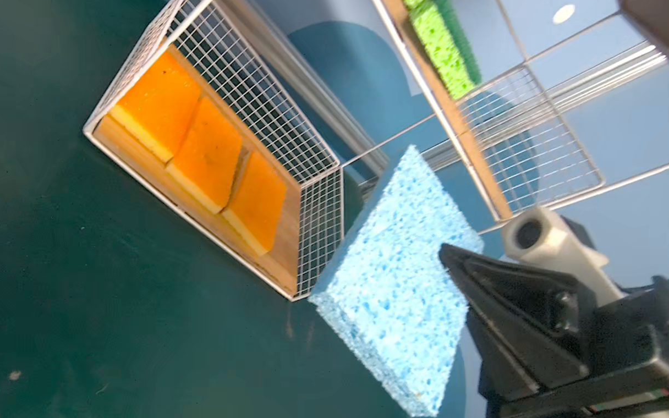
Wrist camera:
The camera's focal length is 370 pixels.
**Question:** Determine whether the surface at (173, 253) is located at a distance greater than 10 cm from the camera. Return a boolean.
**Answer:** true

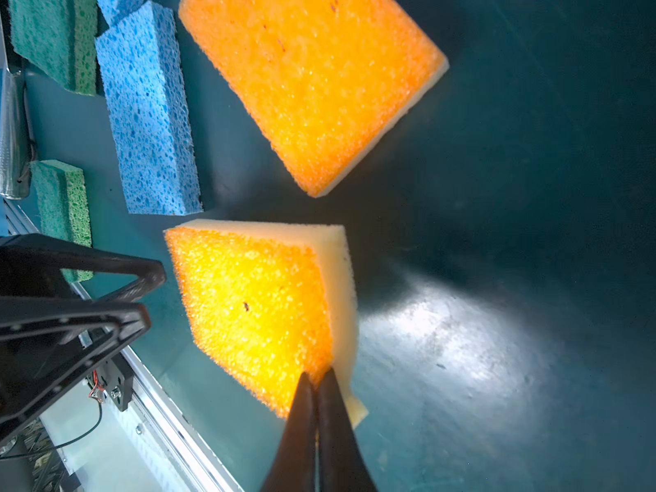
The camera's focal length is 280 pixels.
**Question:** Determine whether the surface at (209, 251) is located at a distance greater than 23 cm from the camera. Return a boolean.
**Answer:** false

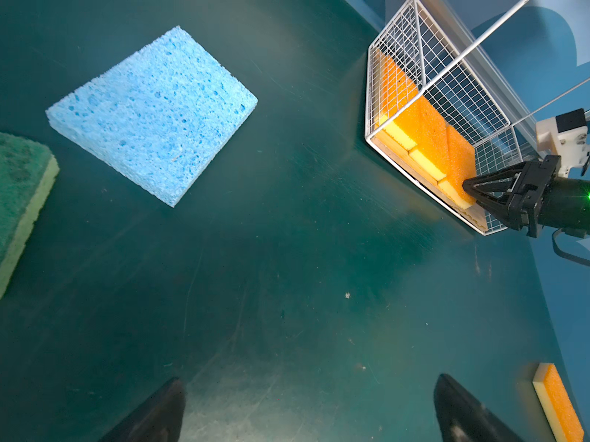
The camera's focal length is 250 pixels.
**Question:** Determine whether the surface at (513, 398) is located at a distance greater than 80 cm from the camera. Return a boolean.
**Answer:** false

